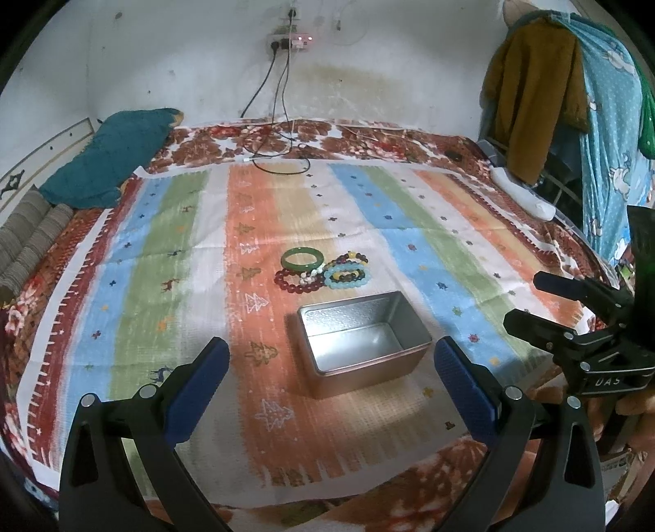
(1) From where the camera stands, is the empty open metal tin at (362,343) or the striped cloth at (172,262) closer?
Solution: the empty open metal tin
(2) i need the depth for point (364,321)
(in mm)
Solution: ~343 millimeters
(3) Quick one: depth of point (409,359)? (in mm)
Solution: ~269 millimeters
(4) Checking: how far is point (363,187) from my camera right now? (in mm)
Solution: ~696 millimeters
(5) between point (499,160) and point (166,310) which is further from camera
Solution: point (499,160)
